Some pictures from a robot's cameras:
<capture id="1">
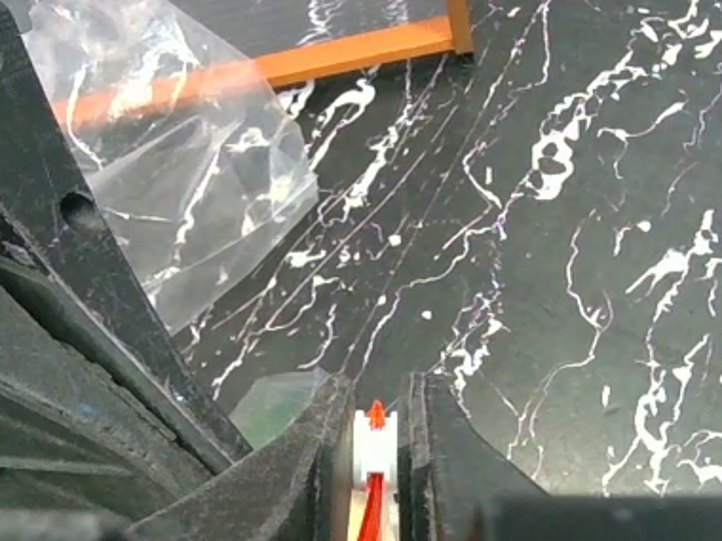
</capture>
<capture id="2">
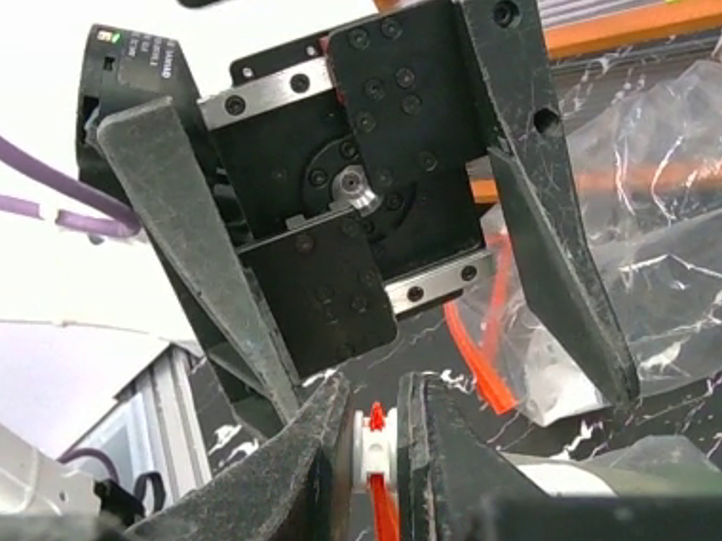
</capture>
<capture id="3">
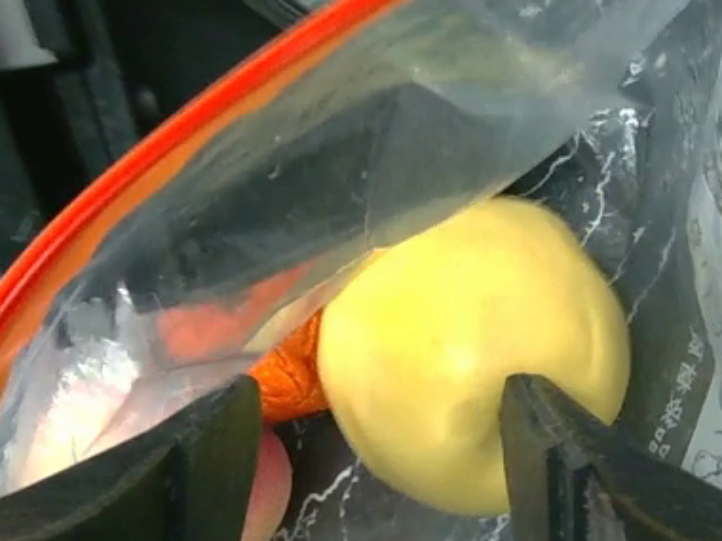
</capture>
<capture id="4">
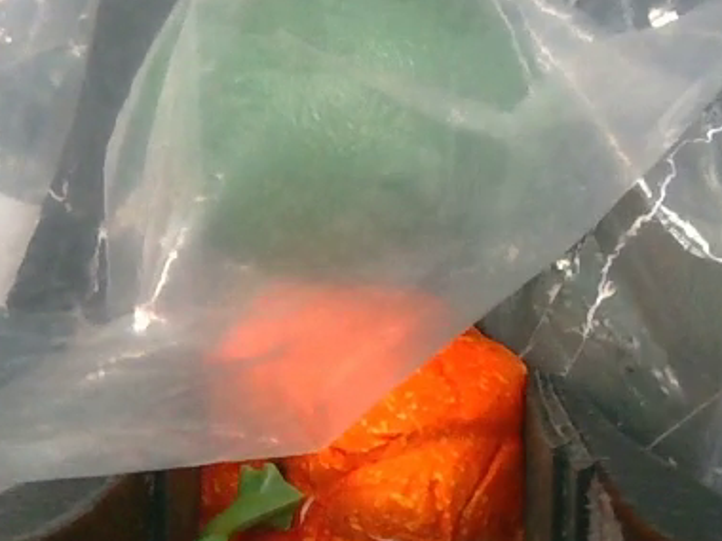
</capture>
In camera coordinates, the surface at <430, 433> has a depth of 12.4 centimetres.
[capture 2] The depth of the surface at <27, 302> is 33.7 centimetres.
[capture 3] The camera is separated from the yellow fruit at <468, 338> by 15.2 centimetres.
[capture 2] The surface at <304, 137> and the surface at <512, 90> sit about 6.4 centimetres from each other.
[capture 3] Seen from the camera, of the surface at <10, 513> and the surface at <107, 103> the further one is the surface at <107, 103>.
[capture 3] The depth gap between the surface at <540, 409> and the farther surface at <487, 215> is 5.4 centimetres.
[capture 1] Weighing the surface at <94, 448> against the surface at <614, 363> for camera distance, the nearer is the surface at <94, 448>.
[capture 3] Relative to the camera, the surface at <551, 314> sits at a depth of 15.5 centimetres.
